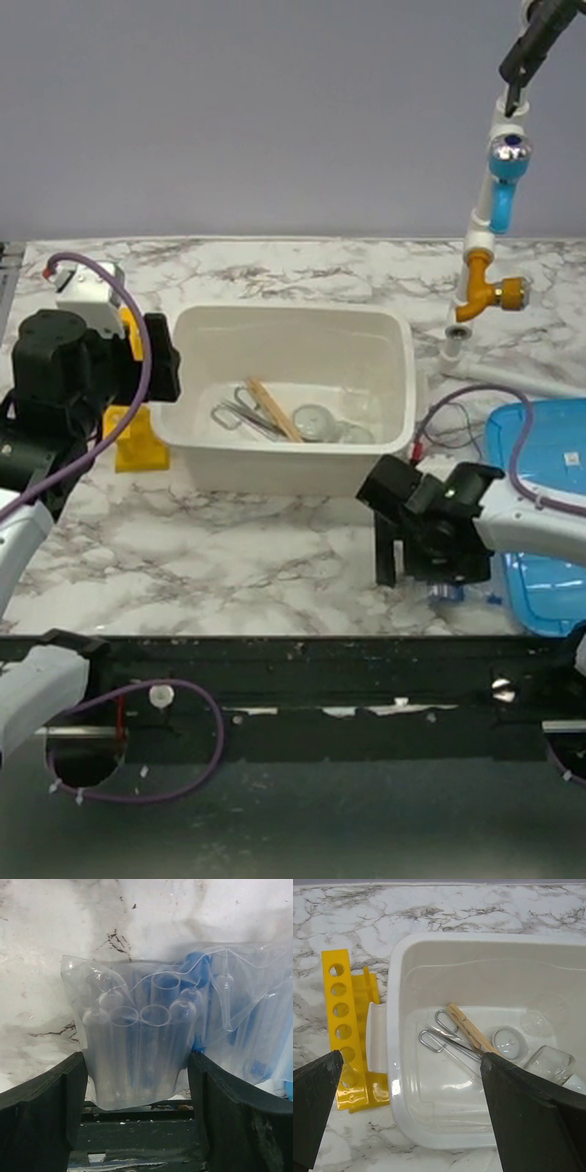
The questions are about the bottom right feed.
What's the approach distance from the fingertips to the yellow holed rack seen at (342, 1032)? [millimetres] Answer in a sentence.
The along-axis distance from the fingertips to the yellow holed rack seen at (342, 1032) works out to 122 millimetres.
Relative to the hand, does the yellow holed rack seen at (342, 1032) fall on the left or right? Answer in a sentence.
Compared with the jaws, the yellow holed rack seen at (342, 1032) is off to the left.
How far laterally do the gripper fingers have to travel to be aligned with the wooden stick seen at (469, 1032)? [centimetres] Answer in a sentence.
The horizontal offset in the image from the tool tip to the wooden stick seen at (469, 1032) is 8.8 centimetres right.
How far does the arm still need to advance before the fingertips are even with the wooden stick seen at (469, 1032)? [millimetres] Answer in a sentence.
The approach depth from the fingertips to the wooden stick seen at (469, 1032) is about 176 millimetres.
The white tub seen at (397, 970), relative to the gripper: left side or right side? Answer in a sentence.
To reach the white tub seen at (397, 970), the hand has to go left.
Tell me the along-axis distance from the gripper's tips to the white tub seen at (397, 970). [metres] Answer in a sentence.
Counting only the direction the gripper points, the white tub seen at (397, 970) is ahead of the jaw tips by 0.133 metres.
